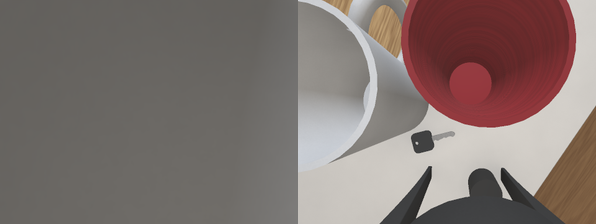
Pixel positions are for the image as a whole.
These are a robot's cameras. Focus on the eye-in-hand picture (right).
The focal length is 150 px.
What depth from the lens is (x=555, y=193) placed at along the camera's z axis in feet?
1.742

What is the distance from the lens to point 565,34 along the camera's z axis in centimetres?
6.0

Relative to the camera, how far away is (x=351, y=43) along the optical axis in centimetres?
10.7

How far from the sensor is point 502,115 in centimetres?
7.1

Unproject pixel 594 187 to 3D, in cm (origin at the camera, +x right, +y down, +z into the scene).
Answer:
(46.3, 23.6, 41.9)

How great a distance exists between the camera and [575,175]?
49.9cm

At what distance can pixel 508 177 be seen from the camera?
13.5 cm

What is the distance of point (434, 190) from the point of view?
0.170 meters

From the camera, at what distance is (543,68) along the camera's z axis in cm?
7.3

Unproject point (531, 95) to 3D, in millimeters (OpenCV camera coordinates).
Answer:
(44, -8, 72)
